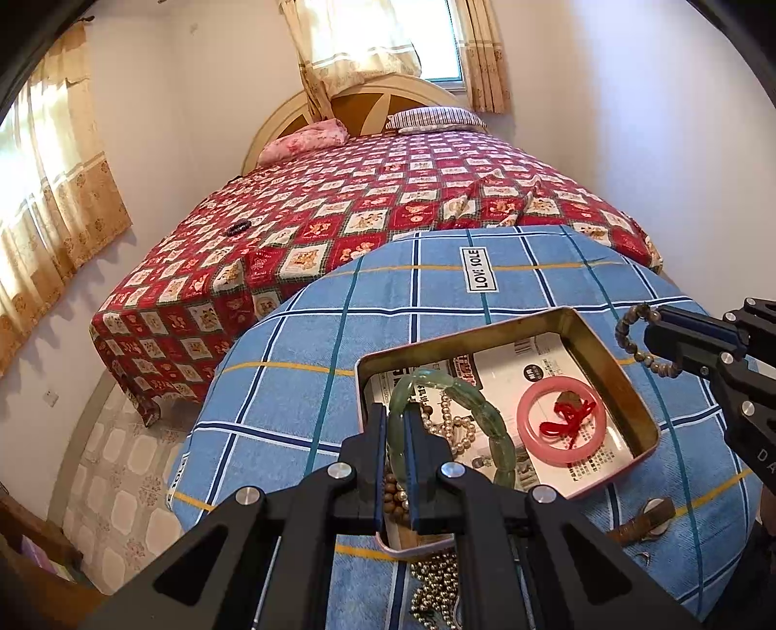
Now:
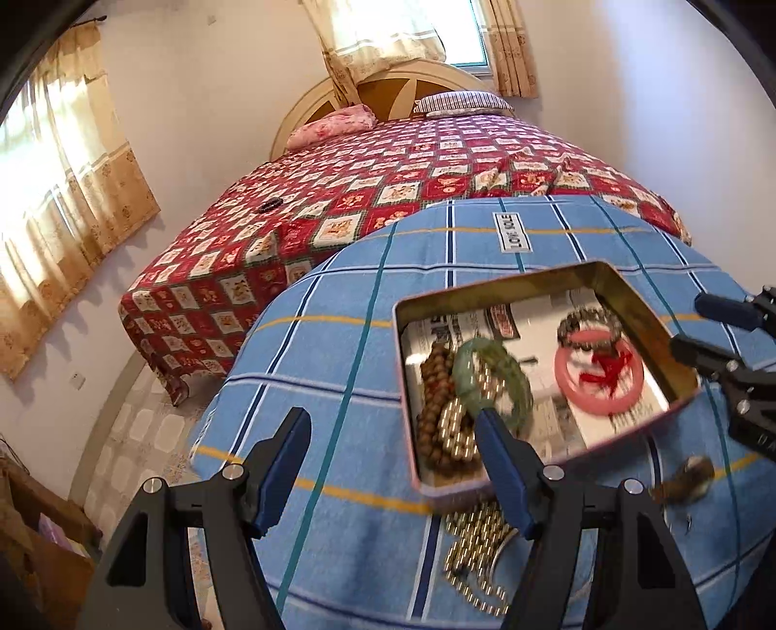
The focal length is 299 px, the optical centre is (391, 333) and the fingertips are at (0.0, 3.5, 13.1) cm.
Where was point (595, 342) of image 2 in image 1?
[558, 390]
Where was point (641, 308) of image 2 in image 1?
[604, 355]
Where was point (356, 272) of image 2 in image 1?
[321, 314]
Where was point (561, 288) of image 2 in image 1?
[526, 334]
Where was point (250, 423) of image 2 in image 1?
[223, 472]
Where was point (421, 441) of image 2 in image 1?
[384, 499]
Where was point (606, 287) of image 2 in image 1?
[571, 332]
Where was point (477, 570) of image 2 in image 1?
[441, 611]
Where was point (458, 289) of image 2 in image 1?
[421, 342]
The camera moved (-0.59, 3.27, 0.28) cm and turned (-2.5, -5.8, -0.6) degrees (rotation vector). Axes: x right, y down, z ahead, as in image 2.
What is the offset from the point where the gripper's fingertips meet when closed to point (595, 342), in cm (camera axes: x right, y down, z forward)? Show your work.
Match in image 1: (558, 390)
Lens distortion: too large to triangulate
Depth by eye ≈ 19.3 cm
Right of the camera ≈ 15.9 cm
Down from the camera ≈ 0.7 cm
From the fingertips = (right, down, depth) - fingertips = (15.9, 0.7, 19.3) - (0.0, 3.5, 13.1) = (15.9, -2.8, 6.2) cm
Between the fingers? no
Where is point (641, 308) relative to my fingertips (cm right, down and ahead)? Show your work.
Match in image 1: (604, 355)
Lens distortion: too large to triangulate
Depth by eye ≈ 17.1 cm
Right of the camera ≈ 19.5 cm
Down from the camera ≈ -2.0 cm
From the fingertips = (right, down, depth) - fingertips = (19.5, -2.0, 17.1) - (0.0, 3.5, 13.1) = (19.5, -5.5, 4.0) cm
Between the fingers? no
